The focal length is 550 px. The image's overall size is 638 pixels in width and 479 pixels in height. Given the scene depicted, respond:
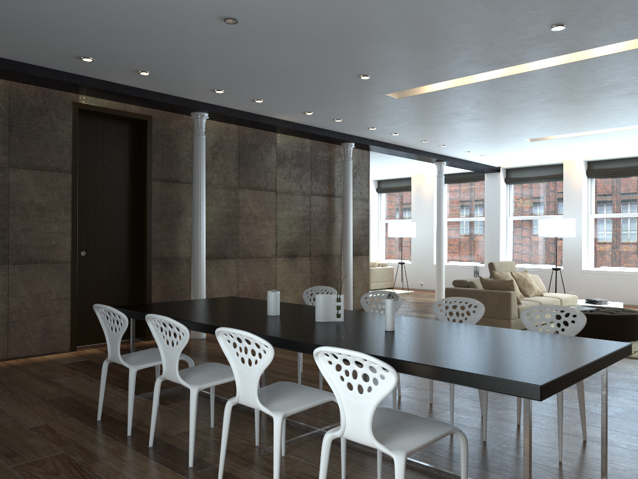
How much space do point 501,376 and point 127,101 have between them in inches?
226

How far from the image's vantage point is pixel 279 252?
8484 mm

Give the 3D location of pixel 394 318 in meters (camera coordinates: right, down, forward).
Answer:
(0.44, 0.46, 3.25)

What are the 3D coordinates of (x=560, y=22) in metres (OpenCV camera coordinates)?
(1.92, -1.72, 4.38)

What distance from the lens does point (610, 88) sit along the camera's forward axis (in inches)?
247

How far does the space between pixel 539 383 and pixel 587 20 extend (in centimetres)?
345

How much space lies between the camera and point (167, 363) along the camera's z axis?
3.24 meters

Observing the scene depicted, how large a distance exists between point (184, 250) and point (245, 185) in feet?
4.52

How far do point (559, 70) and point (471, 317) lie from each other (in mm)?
3046

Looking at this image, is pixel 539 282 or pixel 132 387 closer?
pixel 132 387

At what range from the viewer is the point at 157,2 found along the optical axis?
4039 mm

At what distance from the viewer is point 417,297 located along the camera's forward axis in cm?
1234

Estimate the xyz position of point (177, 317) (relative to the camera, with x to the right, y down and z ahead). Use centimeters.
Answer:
(-96, 53, 376)

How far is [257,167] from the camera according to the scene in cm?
815

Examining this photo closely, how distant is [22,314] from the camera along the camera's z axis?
19.1 feet

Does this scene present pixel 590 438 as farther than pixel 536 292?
No

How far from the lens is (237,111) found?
735 centimetres

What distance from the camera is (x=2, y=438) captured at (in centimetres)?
349

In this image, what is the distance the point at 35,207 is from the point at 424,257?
33.8ft

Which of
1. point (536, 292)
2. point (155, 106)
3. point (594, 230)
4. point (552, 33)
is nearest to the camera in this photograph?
point (552, 33)

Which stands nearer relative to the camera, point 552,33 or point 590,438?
point 590,438

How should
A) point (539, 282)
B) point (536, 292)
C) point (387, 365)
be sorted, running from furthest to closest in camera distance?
point (539, 282) > point (536, 292) > point (387, 365)

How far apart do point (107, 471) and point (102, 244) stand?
4150 mm
